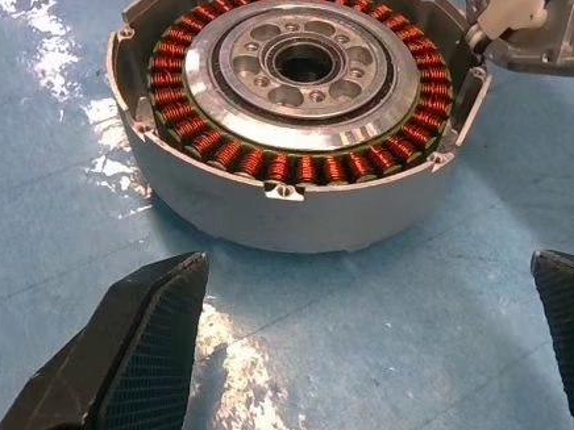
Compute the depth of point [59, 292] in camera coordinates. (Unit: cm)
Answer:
13.1 cm
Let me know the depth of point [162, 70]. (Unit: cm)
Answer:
13.6 cm
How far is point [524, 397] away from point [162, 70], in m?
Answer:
0.121 m
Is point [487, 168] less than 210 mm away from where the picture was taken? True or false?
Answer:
True
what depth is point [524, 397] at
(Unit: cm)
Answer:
12.0 cm
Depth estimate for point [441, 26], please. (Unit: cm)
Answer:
15.1 cm
